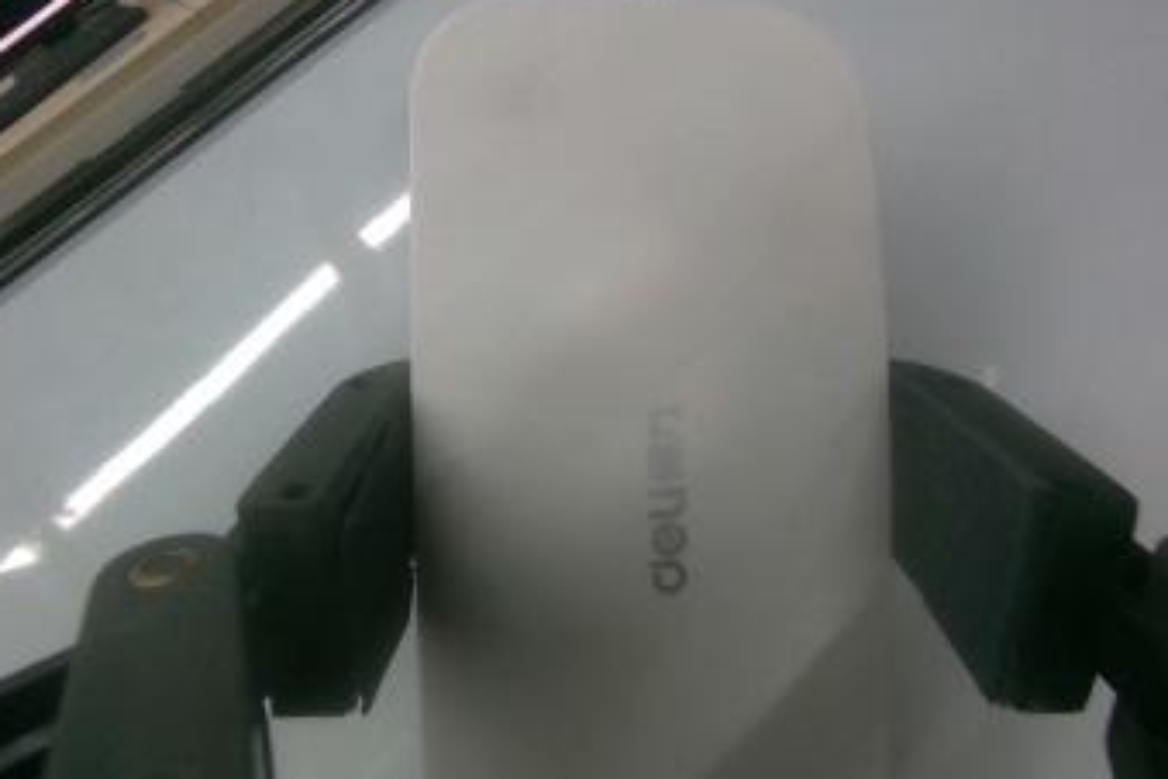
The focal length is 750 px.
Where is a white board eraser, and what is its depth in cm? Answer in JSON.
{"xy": [652, 360], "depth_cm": 9.6}
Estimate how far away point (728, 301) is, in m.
0.10
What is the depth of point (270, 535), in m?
0.07
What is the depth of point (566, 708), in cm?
9.1
